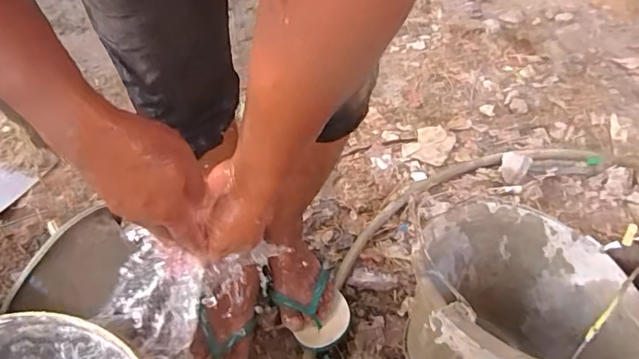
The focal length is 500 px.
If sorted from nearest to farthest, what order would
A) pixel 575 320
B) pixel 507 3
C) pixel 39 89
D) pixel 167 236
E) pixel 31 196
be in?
pixel 39 89 → pixel 167 236 → pixel 575 320 → pixel 31 196 → pixel 507 3

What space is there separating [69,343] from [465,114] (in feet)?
3.358

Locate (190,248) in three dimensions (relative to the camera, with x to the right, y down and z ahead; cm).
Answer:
(-12.8, 6.8, 47.7)

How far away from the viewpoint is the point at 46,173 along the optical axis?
42.26 inches

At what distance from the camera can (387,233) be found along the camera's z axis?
0.990 m

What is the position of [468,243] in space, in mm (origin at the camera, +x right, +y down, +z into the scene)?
(223, 101, 800)

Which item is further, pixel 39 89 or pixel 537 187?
pixel 537 187

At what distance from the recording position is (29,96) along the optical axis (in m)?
0.335

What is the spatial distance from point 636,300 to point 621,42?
939 millimetres

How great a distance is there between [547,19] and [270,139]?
1290 millimetres

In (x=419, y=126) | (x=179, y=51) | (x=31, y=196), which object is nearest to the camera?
(x=179, y=51)

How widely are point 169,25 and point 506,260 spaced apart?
613mm

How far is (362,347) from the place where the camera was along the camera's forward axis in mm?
813

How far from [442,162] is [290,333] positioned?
20.48 inches

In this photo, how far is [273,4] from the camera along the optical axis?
335 millimetres

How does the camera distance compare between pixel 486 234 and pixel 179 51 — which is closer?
pixel 179 51

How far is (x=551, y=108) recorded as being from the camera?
1.256 meters

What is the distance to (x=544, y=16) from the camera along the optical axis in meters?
1.479

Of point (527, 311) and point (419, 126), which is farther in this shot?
point (419, 126)

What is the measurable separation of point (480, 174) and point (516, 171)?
0.071 meters

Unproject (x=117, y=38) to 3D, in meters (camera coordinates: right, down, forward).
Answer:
(-0.208, -0.142, 0.509)

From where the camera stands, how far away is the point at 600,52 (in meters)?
1.375

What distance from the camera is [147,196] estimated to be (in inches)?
15.09
